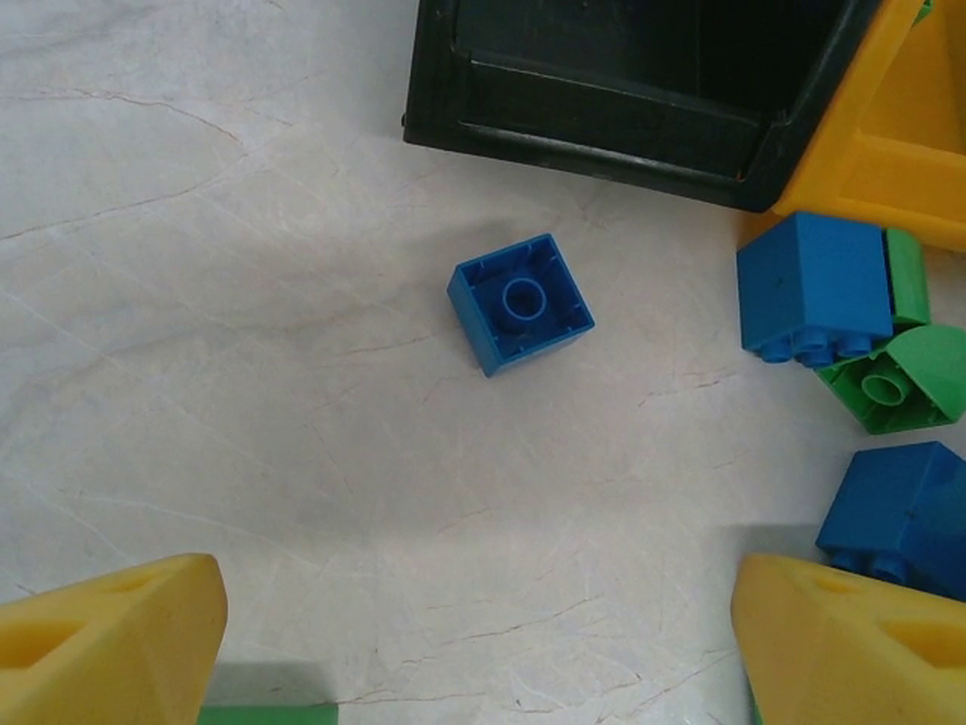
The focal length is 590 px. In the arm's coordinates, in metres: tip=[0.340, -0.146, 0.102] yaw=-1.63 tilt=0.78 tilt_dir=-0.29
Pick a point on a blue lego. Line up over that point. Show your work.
Blue lego: pixel (515, 295)
Where the gripper would land: (415, 569)
Gap right in the image ≈ 0.026 m
Gap up in the image ≈ 0.079 m
Image right, in the arm's axes = (cos(yaw), sin(yaw)) = (cos(-1.63), sin(-1.63)) = (-0.059, -0.998)
Image up, in the arm's axes = (-sin(yaw), cos(yaw)) = (0.998, -0.059)
Move = gap right × image right + gap up × image up = 0.026 × (-0.059, -0.998) + 0.079 × (0.998, -0.059) = (0.077, -0.031) m
New position = tip + move = (0.340, -0.146) + (0.077, -0.031) = (0.417, -0.177) m
Length of the move = √(0.077² + (-0.031)²) = 0.083 m
Lined up before moving (within 0.02 m)? 0.083 ≥ 0.02, so no
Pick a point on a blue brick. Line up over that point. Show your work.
Blue brick: pixel (894, 527)
Where the gripper would land: (415, 569)
Gap right in the image ≈ 0.141 m
Gap up in the image ≈ 0.010 m
Image right, in the arm's axes = (cos(yaw), sin(yaw)) = (cos(-1.63), sin(-1.63)) = (-0.059, -0.998)
Image up, in the arm's axes = (-sin(yaw), cos(yaw)) = (0.998, -0.059)
Move = gap right × image right + gap up × image up = 0.141 × (-0.059, -0.998) + 0.010 × (0.998, -0.059) = (0.002, -0.141) m
New position = tip + move = (0.340, -0.146) + (0.002, -0.141) = (0.342, -0.287) m
Length of the move = √(0.002² + (-0.141)²) = 0.141 m
Lined up before moving (within 0.02 m)? 0.141 ≥ 0.02, so no
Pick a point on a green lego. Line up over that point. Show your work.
Green lego: pixel (907, 385)
Where the gripper would land: (415, 569)
Gap right in the image ≈ 0.155 m
Gap up in the image ≈ 0.054 m
Image right, in the arm's axes = (cos(yaw), sin(yaw)) = (cos(-1.63), sin(-1.63)) = (-0.059, -0.998)
Image up, in the arm's axes = (-sin(yaw), cos(yaw)) = (0.998, -0.059)
Move = gap right × image right + gap up × image up = 0.155 × (-0.059, -0.998) + 0.054 × (0.998, -0.059) = (0.045, -0.158) m
New position = tip + move = (0.340, -0.146) + (0.045, -0.158) = (0.385, -0.304) m
Length of the move = √(0.045² + (-0.158)²) = 0.164 m
Lined up before moving (within 0.02 m)? 0.164 ≥ 0.02, so no
